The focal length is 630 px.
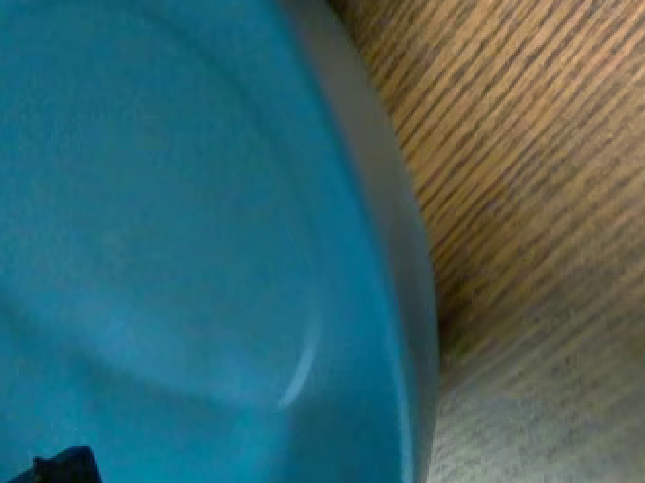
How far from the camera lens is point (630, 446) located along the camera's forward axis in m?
0.11

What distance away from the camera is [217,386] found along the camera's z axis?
0.523 feet

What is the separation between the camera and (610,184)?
0.10m

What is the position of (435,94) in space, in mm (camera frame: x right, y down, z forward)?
(20, -26, 111)

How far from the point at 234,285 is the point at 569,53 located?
86mm

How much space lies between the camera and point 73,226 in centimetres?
16.6

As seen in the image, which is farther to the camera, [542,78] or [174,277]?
[174,277]

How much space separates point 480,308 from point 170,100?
0.253ft

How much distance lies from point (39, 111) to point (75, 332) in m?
0.06

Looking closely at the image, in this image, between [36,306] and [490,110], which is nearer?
[490,110]

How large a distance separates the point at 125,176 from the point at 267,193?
1.56 inches

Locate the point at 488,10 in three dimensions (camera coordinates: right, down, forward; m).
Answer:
(0.027, -0.038, 0.102)

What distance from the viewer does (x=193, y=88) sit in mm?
132

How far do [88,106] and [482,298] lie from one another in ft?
0.32

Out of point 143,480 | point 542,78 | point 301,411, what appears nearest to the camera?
point 542,78

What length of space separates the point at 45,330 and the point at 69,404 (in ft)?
0.07

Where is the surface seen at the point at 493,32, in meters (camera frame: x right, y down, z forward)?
(0.028, -0.035, 0.102)

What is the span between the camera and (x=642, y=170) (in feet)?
0.32

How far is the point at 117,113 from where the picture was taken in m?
0.15

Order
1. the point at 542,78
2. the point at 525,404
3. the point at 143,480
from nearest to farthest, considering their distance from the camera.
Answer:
1. the point at 542,78
2. the point at 525,404
3. the point at 143,480

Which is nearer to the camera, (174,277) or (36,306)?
(174,277)

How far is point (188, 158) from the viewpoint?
0.14 metres

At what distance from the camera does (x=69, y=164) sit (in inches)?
6.26
